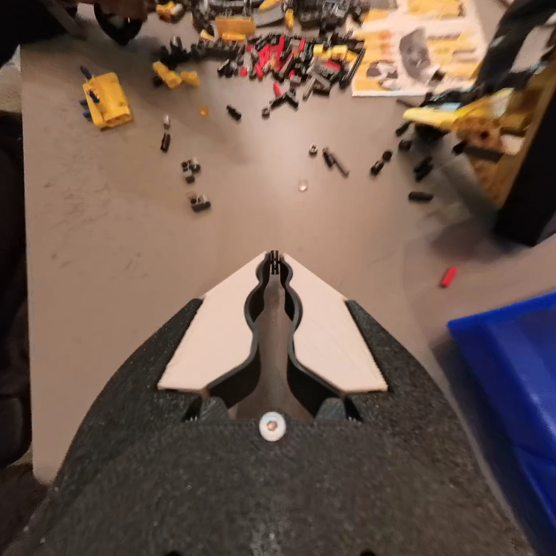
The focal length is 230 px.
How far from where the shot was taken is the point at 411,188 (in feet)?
0.603

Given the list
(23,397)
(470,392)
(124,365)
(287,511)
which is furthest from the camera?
(23,397)

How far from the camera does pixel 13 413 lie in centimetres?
23.4

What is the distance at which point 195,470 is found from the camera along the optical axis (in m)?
0.045

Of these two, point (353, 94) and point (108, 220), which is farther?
point (353, 94)

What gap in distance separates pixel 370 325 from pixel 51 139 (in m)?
0.307

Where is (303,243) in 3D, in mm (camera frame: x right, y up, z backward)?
(19, 26, -175)

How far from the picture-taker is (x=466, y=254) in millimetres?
167

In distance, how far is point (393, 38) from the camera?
231mm

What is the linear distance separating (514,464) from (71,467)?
8.08 inches

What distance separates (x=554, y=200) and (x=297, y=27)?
0.914 feet

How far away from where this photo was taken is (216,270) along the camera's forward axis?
6.76 inches

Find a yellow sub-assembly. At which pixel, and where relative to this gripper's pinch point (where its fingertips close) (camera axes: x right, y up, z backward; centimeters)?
[107, 99], offset (-15.6, 14.8, -6.0)

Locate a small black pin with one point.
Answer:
(273, 263)

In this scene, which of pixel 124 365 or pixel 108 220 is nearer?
pixel 124 365

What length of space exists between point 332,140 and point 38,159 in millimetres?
259

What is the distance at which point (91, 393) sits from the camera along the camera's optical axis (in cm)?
15.2

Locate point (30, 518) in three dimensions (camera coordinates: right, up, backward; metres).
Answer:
(-0.139, -0.135, -0.131)

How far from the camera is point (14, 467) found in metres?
0.163
